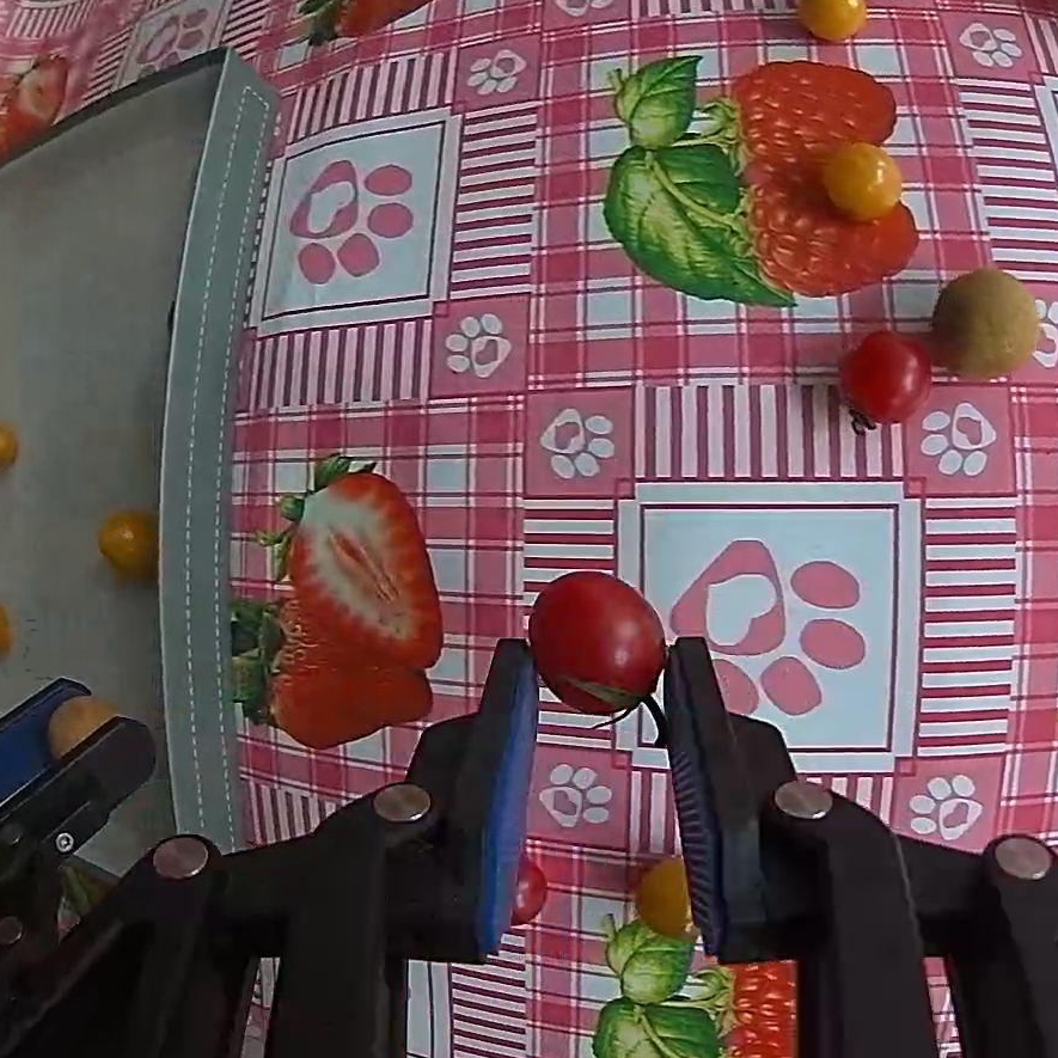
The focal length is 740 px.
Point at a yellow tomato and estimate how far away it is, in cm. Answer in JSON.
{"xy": [862, 181], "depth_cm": 16.7}
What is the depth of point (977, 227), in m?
0.173
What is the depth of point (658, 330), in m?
0.191
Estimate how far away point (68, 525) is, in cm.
23.7
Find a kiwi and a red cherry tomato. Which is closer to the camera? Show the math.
Kiwi: pixel (985, 320), depth ≈ 14.9 cm
Red cherry tomato: pixel (598, 643), depth ≈ 11.4 cm
Depths: 11.4 < 14.9
Closer: red cherry tomato
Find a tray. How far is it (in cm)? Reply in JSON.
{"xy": [203, 379], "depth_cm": 20.6}
